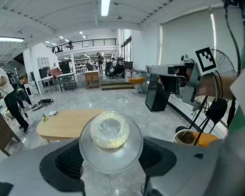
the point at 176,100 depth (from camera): 2.00 m
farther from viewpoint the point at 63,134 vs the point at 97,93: The point at 97,93
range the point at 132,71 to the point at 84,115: 3.34 m
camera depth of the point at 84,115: 0.90 m
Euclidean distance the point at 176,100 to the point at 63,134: 2.63 m
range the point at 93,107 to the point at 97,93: 1.00 m
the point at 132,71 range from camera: 3.67 m
